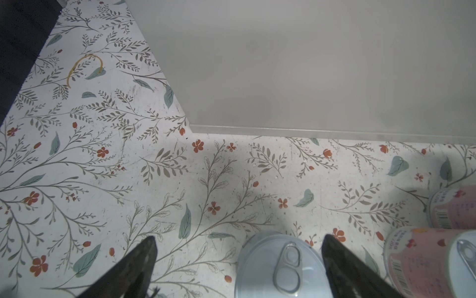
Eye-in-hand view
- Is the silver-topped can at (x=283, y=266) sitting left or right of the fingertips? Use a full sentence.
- Relative to my fingers, the silver-topped can at (x=283, y=266) is on my right.
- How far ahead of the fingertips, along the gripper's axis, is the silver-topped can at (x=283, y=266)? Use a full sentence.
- The approach depth from the fingertips to the silver-topped can at (x=283, y=266) is about 1.6 cm.
